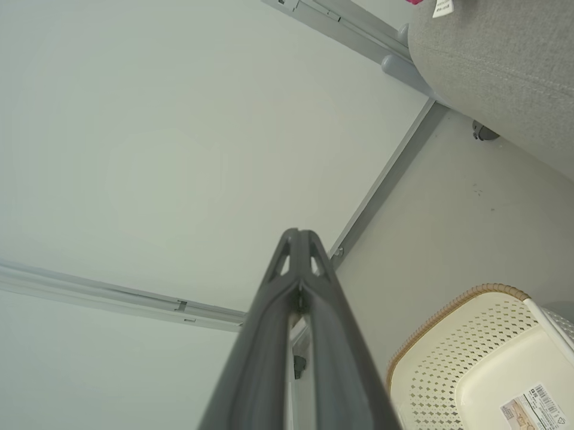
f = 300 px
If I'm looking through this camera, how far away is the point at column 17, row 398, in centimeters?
Around 64.6cm.
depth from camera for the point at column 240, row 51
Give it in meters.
Around 0.649m.
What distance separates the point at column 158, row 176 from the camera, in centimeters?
Around 80.1cm.
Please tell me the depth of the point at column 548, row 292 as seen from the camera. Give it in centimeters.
Around 43.7cm.
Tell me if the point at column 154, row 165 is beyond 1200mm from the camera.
No.
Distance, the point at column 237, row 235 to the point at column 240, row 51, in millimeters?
Around 522mm.
